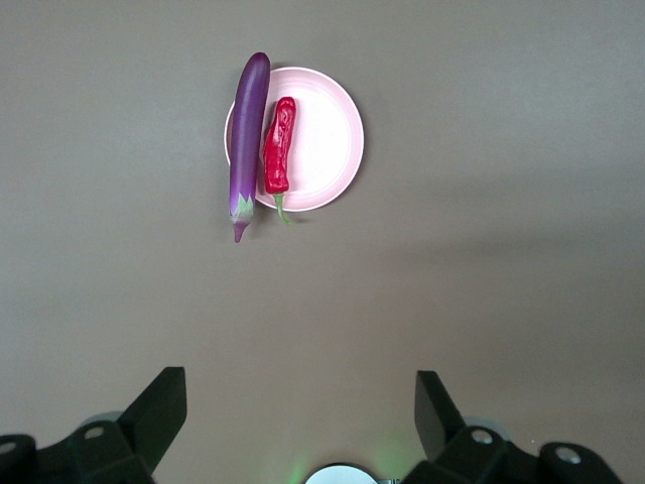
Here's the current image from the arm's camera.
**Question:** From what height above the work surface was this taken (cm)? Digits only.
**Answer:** 59.2

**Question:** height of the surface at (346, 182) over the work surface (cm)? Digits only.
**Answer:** 1.8

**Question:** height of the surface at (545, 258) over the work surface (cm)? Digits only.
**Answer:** 0.0

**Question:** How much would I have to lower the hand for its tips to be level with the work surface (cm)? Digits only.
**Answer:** 44.6

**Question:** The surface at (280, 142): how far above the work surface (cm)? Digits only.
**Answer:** 3.9

